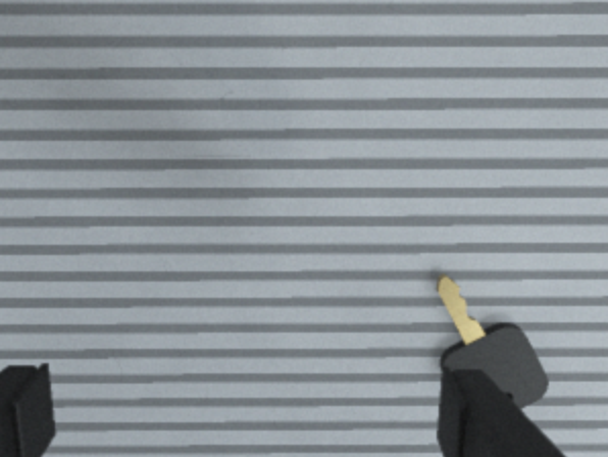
<question>If I'm looking through this camera, how far away is the surface at (x=221, y=329) (inches)? No need to be exact.</question>
<answer>~7 inches</answer>
<question>Checking: how far is the key at (x=492, y=349) from my camera right now (inches)? No need to be exact.</question>
<answer>~7 inches</answer>
<question>Give the depth of the surface at (x=596, y=270) relative to the camera. Give it in inches. No need to be exact.</question>
<answer>~7 inches</answer>
<question>Please tell me the depth of the surface at (x=429, y=294) as seen from the camera. Give it in inches. No need to be exact.</question>
<answer>~7 inches</answer>
